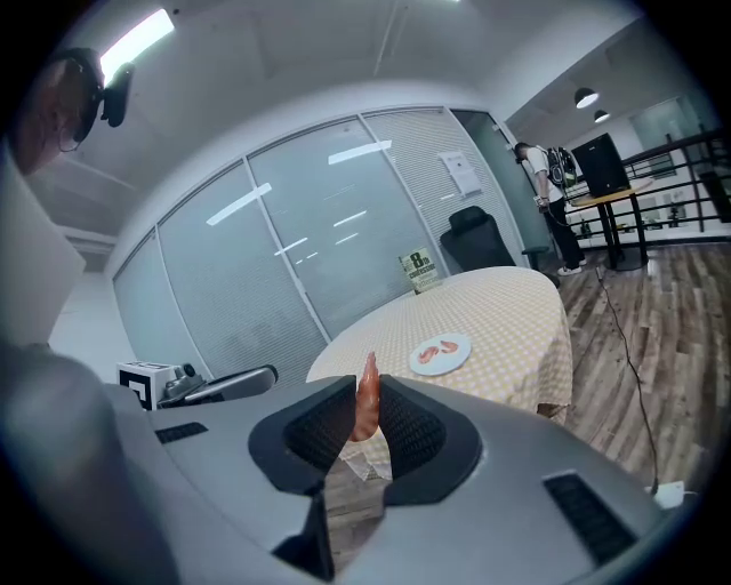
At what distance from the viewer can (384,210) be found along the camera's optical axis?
1246mm

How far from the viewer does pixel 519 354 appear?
24.3 cm

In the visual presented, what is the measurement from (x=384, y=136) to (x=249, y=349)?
2102 mm

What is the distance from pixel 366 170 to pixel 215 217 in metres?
1.276

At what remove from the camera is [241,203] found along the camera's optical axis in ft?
3.566

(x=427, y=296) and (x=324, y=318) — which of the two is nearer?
(x=427, y=296)

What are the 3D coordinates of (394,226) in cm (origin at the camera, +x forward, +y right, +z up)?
(126.1, 21.0, 49.7)

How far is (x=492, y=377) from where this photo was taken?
238mm

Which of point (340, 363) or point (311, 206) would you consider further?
point (311, 206)

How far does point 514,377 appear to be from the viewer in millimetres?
210

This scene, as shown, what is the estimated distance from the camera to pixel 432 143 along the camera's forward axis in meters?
1.284

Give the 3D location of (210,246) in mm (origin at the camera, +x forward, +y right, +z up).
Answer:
(1060, -1231, 359)

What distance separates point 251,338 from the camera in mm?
1129

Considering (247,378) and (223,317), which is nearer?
(247,378)

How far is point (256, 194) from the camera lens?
110.1 centimetres

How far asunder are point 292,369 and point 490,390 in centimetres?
129.2

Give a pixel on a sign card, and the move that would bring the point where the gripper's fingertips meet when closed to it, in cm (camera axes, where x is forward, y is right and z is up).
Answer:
(419, 271), offset (85.2, 30.8, 17.0)

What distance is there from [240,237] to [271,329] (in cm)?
73.6
